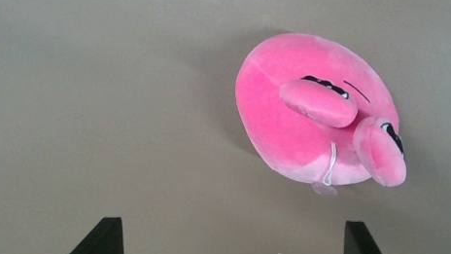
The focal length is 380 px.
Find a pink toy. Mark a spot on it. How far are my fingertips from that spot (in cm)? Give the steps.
Where the fingertips would meet: pixel (233, 244), depth ≈ 16.4 cm
Pink toy: pixel (318, 112), depth ≈ 28.5 cm
Forward = object depth - fingertip depth = 28.5 - 16.4 = 12.1 cm
Right of the fingertips ≈ 5.6 cm
Down from the fingertips ≈ -5.4 cm
Total distance = √(forward² + right² + down²) = √(12.1² + 5.6² + (-5.4)²) = 14.4 cm
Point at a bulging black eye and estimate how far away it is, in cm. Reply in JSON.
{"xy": [387, 127], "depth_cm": 31.0}
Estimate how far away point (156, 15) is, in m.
0.461
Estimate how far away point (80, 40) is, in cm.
47.4
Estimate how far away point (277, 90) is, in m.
0.344
